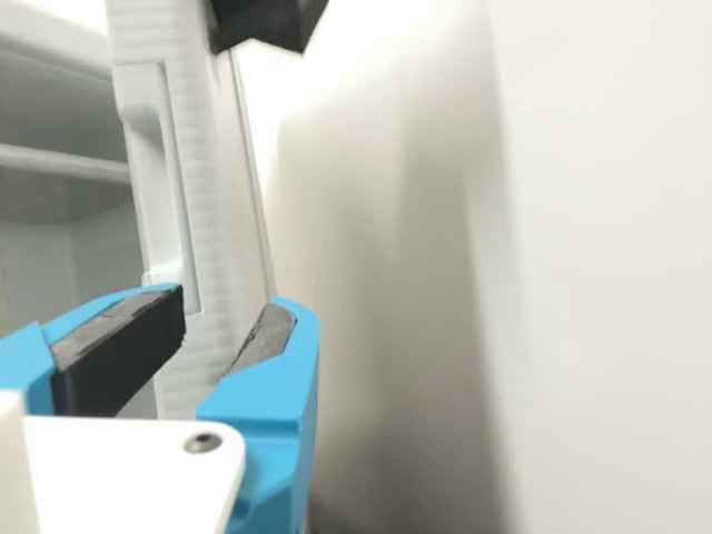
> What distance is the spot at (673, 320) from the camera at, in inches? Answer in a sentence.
Along the camera's viewing axis, the spot at (673, 320) is 7.0 in out.
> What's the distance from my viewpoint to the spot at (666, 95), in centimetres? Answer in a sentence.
The camera sees the spot at (666, 95) at a depth of 18.1 cm.
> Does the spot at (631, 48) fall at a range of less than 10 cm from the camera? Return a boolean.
false
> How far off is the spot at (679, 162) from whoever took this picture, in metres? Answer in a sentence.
The spot at (679, 162) is at a depth of 0.178 m.
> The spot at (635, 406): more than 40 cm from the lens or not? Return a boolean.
false
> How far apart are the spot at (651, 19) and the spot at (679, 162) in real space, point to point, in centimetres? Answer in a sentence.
The 3D distance between the spot at (651, 19) and the spot at (679, 162) comes to 5.7 cm.
